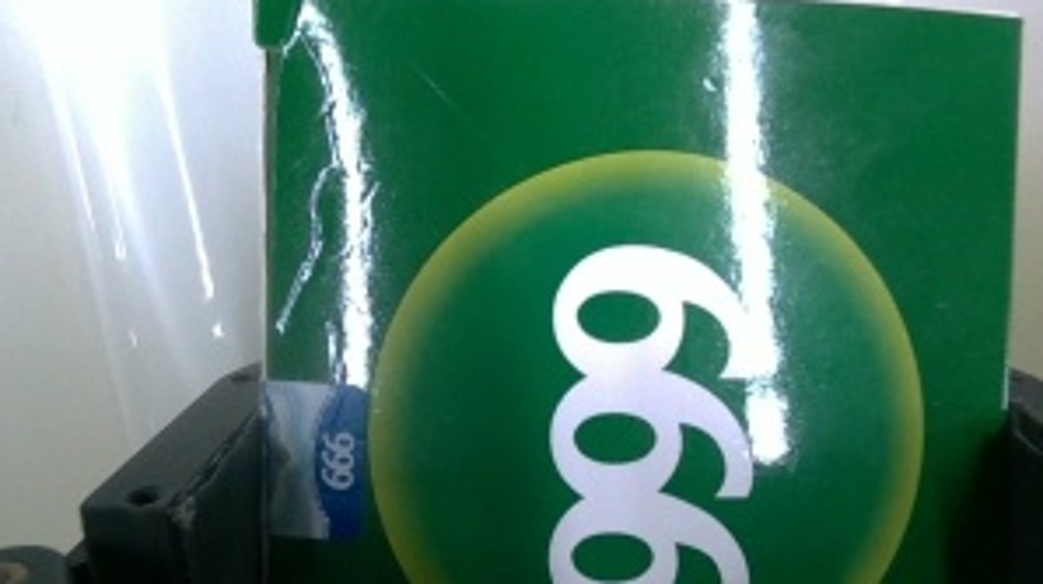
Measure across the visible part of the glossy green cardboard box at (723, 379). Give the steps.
Real span ≈ 6.8 cm
Edge pixels: (271, 379), (1002, 379)
Span in pixels = 1002 − 271 = 731 px
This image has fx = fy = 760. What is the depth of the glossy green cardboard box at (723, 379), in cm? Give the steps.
Depth = focal length × real span ÷ span in pixels = 760 × 6.8 ÷ 731 = 7.1 cm
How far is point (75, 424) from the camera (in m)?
0.162
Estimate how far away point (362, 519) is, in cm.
6.8
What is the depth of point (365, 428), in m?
0.067
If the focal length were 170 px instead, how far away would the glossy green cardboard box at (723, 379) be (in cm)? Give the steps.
Depth = focal length × real span ÷ span in pixels = 170 × 6.8 ÷ 731 = 1.6 cm
